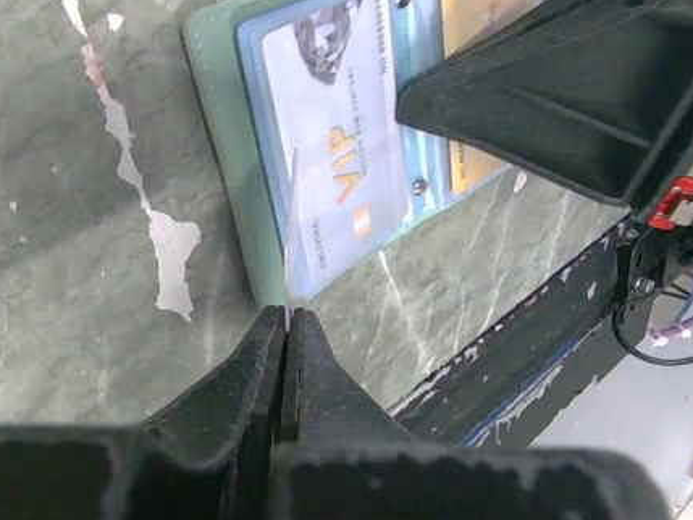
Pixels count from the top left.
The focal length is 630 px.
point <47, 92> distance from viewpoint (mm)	148
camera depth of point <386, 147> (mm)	222
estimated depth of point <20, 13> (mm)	138
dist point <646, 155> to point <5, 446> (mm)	201
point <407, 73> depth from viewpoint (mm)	216
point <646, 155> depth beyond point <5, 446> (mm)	163
